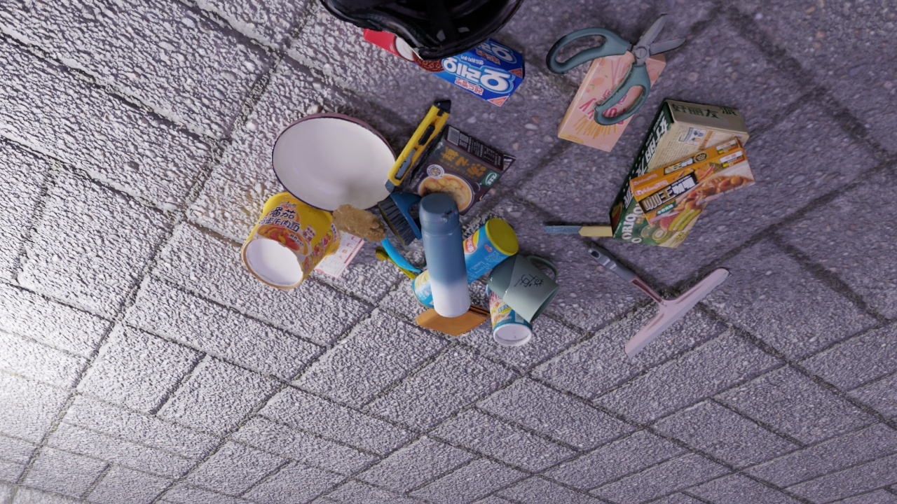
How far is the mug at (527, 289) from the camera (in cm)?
113.1
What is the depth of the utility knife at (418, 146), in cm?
93.8
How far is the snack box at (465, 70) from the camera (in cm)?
81.7
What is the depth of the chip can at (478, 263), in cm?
112.8
